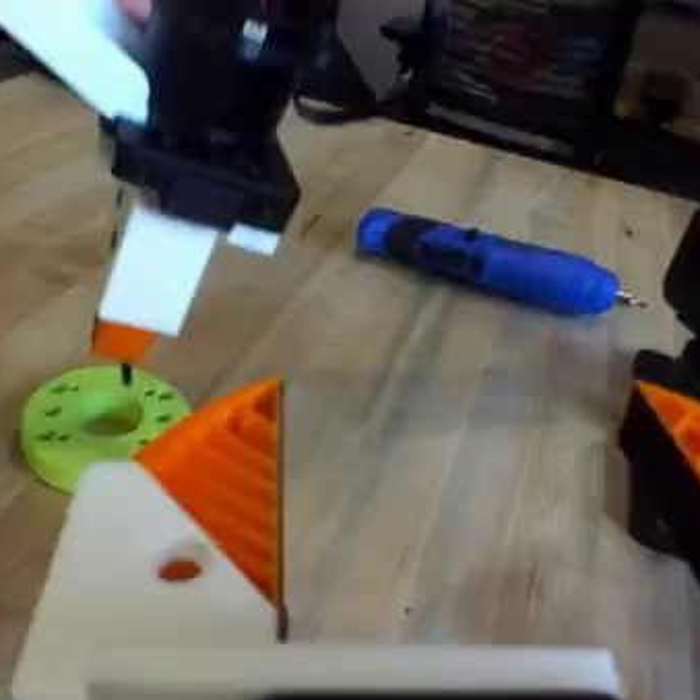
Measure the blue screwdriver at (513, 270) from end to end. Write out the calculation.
True size ≈ 25.0 cm
Opposite edges: (360, 231), (645, 304)
Apparent size = √((645 − 360)² + (304 − 231)²) = 294 px
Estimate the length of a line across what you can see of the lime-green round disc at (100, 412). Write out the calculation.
True size ≈ 8.5 cm
Opposite edges: (26, 454), (161, 379)
Apparent size = √((161 − 26)² + (454 − 379)²) = 154 px
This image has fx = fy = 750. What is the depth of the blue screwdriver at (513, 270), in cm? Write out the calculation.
Distance from the camera = focal length × true size / apparent size = 750 × 25.0 / 294 = 63.8 cm
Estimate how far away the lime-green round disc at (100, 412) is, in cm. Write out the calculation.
Distance from the camera = focal length × true size / apparent size = 750 × 8.5 / 154 = 41.4 cm
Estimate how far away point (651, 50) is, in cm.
148.0
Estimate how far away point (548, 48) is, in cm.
147.5
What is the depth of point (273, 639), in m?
0.101
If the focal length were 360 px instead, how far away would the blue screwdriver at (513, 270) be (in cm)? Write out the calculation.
Distance from the camera = focal length × true size / apparent size = 360 × 25.0 / 294 = 30.6 cm
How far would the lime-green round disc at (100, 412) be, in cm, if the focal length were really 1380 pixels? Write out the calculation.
Distance from the camera = focal length × true size / apparent size = 1380 × 8.5 / 154 = 76.2 cm
